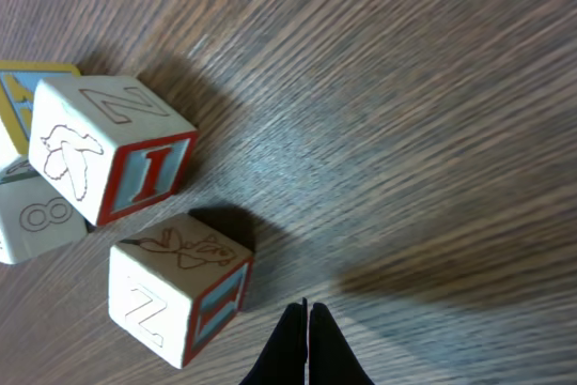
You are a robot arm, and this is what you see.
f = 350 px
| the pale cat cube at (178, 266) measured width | 42 millimetres. |
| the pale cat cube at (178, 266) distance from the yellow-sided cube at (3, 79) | 78 millimetres. |
